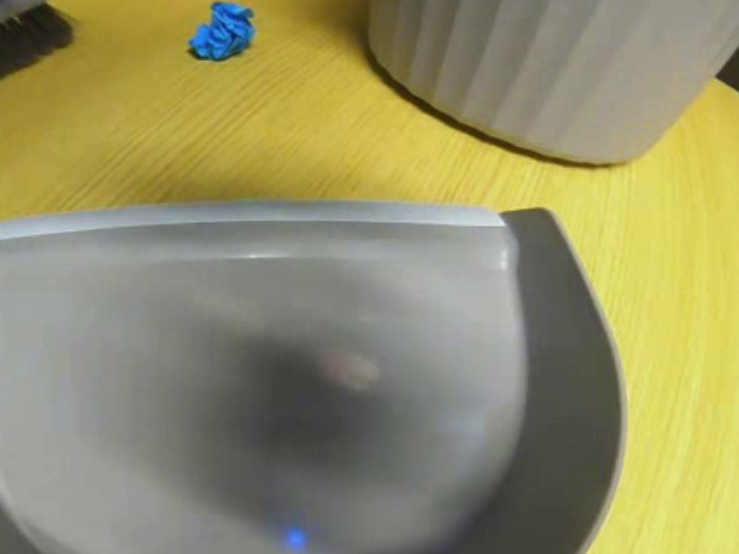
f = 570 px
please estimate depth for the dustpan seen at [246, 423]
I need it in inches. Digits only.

5.7

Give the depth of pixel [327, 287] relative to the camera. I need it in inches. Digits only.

6.6

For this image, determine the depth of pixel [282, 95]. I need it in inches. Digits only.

10.1

